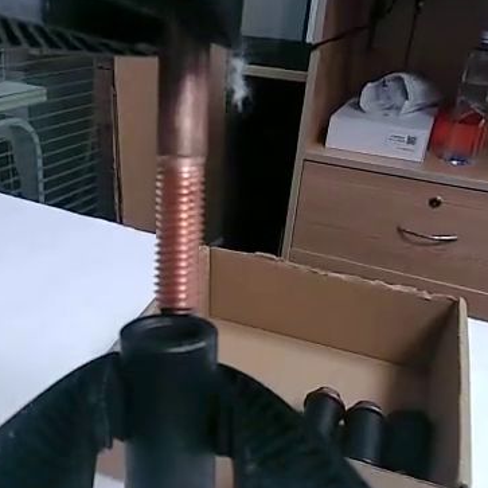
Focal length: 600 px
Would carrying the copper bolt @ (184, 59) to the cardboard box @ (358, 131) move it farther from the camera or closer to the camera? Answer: farther
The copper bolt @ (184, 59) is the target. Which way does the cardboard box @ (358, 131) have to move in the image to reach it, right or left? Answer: left
